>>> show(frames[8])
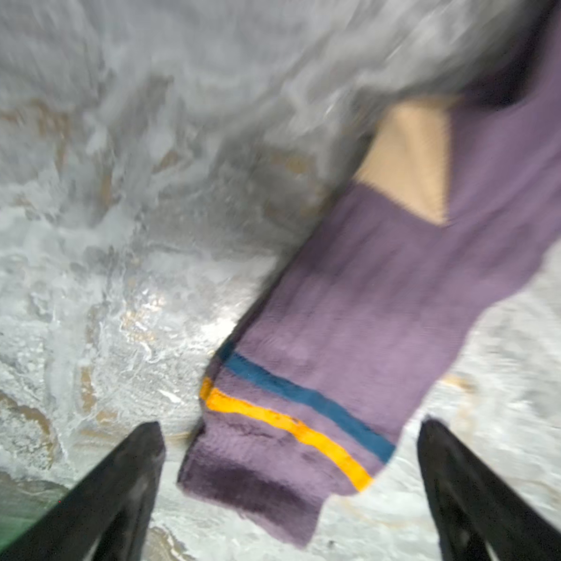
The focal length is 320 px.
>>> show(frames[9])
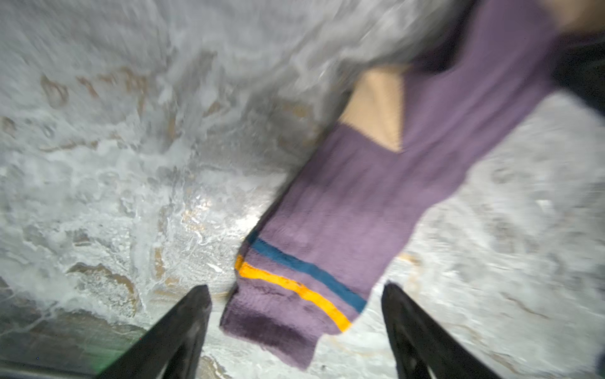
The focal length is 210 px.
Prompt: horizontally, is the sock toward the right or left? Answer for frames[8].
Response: right

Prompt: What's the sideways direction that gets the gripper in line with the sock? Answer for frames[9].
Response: right

